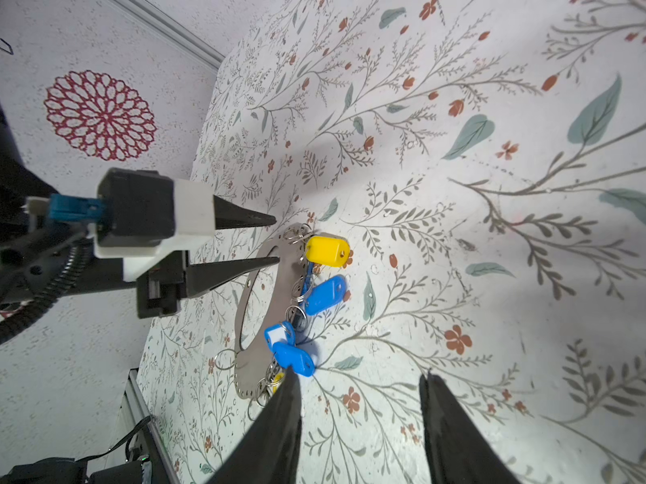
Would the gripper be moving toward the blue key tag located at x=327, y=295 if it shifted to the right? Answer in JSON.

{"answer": false}

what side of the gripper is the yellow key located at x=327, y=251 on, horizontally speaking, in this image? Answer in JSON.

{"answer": "left"}

